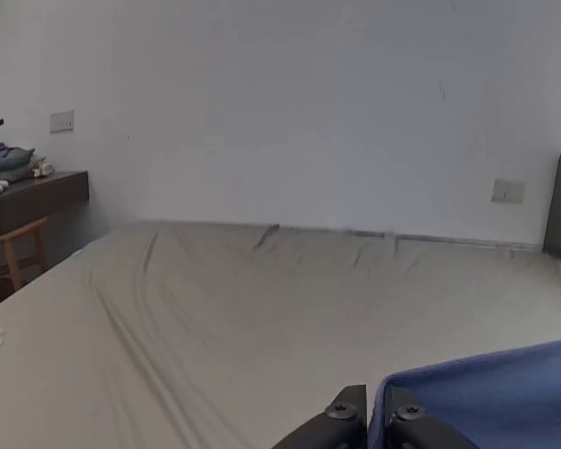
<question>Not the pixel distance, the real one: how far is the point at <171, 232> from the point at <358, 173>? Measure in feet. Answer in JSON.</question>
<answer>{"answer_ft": 2.7}</answer>
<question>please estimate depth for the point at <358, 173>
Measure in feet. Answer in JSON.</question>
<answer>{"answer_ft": 4.4}</answer>
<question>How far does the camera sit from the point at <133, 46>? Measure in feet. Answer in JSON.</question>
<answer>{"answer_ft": 4.3}</answer>
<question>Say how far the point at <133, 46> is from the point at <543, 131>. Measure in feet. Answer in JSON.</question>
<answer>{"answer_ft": 6.3}</answer>
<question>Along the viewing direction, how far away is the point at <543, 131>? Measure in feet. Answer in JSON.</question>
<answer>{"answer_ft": 3.8}</answer>
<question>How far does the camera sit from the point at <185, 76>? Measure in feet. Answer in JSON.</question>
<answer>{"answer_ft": 4.4}</answer>
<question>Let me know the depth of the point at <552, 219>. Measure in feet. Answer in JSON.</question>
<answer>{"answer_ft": 3.8}</answer>
